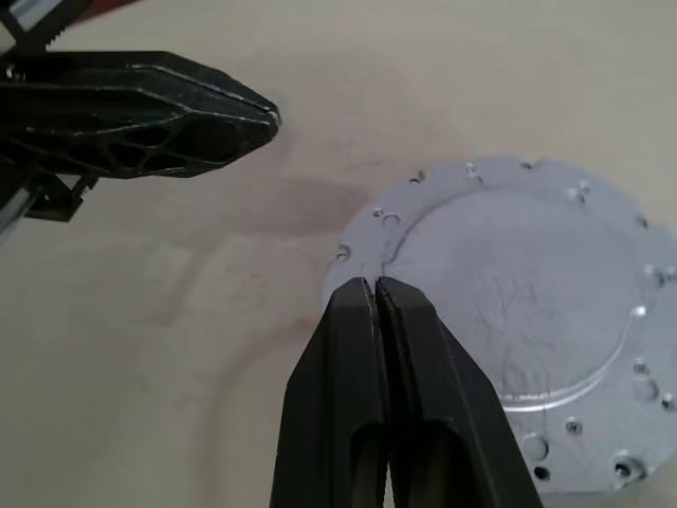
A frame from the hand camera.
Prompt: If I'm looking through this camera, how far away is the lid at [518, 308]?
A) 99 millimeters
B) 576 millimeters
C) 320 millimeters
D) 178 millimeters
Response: A

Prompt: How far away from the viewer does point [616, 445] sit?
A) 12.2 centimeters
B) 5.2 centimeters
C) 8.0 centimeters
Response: C

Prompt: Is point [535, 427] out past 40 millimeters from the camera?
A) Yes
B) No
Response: A

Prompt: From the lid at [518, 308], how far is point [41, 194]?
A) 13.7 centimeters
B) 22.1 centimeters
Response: A

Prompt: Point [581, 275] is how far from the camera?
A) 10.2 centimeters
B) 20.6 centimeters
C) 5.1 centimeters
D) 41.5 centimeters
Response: A

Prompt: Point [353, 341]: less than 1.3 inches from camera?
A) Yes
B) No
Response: B

